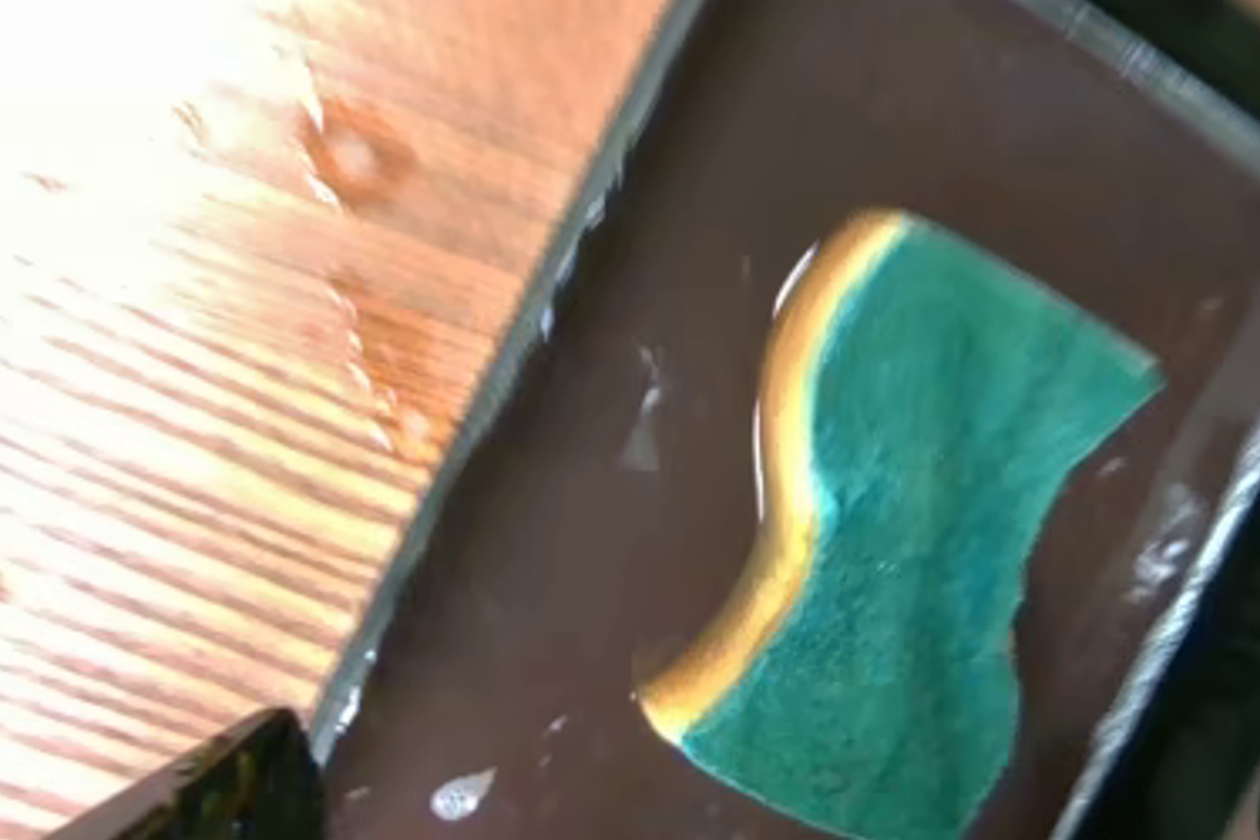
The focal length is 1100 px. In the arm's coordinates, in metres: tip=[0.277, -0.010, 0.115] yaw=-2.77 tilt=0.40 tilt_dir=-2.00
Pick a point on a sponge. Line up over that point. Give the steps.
Sponge: pixel (952, 388)
Spot straight below the gripper: (602, 432)
Offset right in the picture ≈ 0.062 m
Offset up in the picture ≈ 0.011 m
Picture right, in the arm's axes = (cos(yaw), sin(yaw)) = (cos(-2.77), sin(-2.77)) = (-0.932, -0.363)
Picture up, in the arm's axes = (-sin(yaw), cos(yaw)) = (0.363, -0.932)
Move = offset right × picture right + offset up × picture up = 0.062 × (-0.932, -0.363) + 0.011 × (0.363, -0.932) = (-0.054, -0.033) m
New position = tip + move = (0.277, -0.010) + (-0.054, -0.033) = (0.223, -0.043) m
Length of the move = √((-0.054)² + (-0.033)²) = 0.063 m
Lined up already (within 0.02 m)? 0.063 ≥ 0.02, so no
